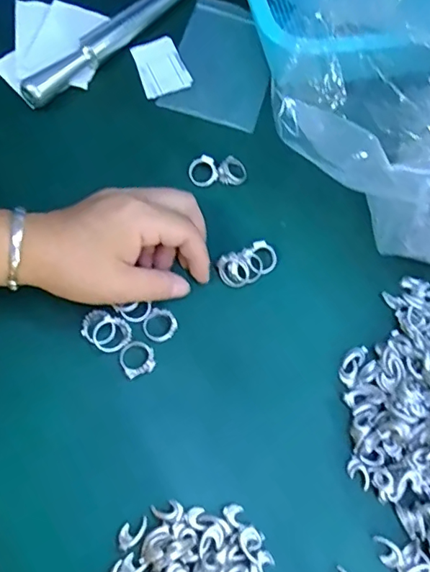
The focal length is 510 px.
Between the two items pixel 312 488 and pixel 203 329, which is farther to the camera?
pixel 203 329

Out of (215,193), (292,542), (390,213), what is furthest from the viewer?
(215,193)

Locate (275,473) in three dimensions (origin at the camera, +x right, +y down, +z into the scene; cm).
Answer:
(3.8, 11.9, 32.4)

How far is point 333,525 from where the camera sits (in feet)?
1.029

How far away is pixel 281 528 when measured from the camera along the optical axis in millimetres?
312

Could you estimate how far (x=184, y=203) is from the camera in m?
0.333

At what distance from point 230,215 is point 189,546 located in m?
0.226

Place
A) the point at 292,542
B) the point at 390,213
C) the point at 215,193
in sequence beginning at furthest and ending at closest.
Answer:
the point at 215,193
the point at 390,213
the point at 292,542

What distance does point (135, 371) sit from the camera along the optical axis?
0.331m

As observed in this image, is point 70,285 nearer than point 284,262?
Yes

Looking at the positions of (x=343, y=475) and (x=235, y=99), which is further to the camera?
(x=235, y=99)

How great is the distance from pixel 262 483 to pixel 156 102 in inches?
11.60

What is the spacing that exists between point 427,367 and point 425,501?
0.081 meters

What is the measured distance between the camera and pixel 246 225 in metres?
0.385

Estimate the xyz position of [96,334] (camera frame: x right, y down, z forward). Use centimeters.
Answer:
(-7.8, 3.2, 33.6)

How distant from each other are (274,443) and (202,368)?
2.67 inches

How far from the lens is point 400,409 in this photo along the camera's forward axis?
325mm

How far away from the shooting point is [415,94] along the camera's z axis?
1.107 feet

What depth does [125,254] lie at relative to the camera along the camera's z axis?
12.37 inches

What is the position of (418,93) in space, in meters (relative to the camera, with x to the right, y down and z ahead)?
(0.133, -0.126, 0.337)

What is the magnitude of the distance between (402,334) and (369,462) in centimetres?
8.8

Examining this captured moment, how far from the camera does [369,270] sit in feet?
1.234

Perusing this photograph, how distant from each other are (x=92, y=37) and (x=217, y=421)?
12.08 inches
